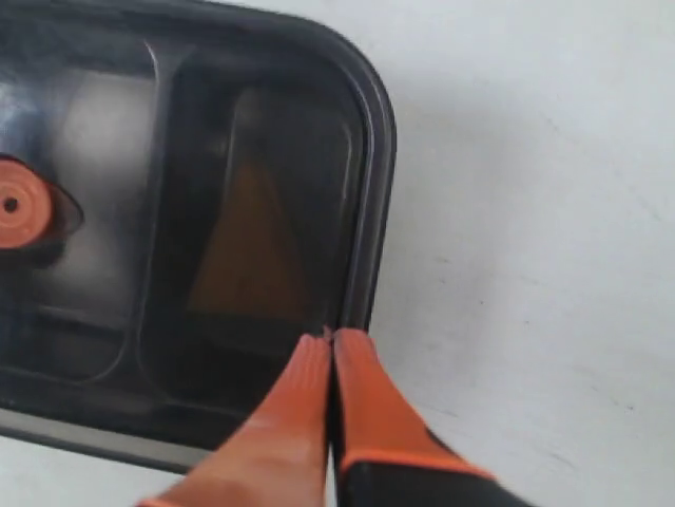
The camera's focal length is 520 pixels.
Q1. Under 2 in from the camera, the spot at pixel (450, 456)?
A: No B: Yes
A1. A: No

Q2. Estimate the camera's range to the spot at pixel (589, 269).
A: 4 in B: 19 in C: 9 in
A2. C: 9 in

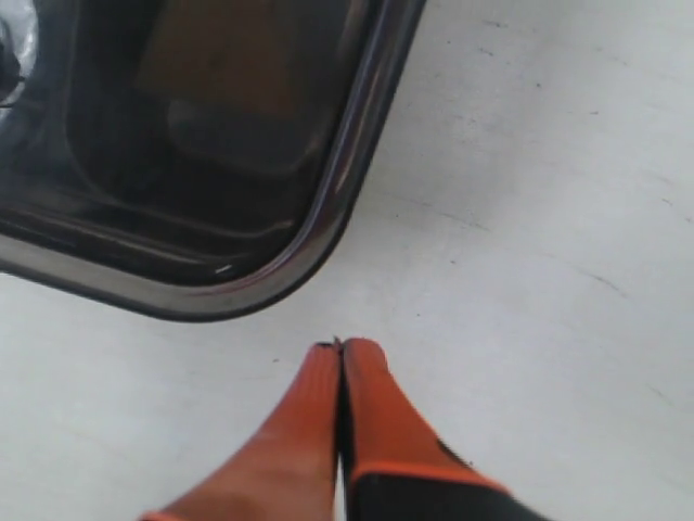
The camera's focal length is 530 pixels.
Q3. Under 10 in from the camera, the spot at pixel (498, 337)?
A: No B: Yes
A3. B: Yes

Q4. Estimate the camera's range to the spot at pixel (618, 194).
A: 24 in B: 4 in C: 14 in D: 8 in
A4. D: 8 in

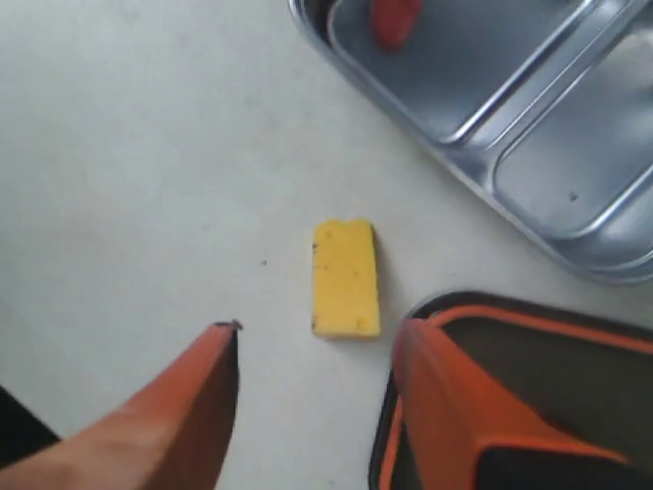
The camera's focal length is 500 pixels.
Q5. Under 7.5 in from the camera, the spot at pixel (195, 76)?
A: No B: Yes
A5. A: No

Q6. Estimate the camera's range to the spot at pixel (274, 336).
A: 11 in B: 5 in
A6. A: 11 in

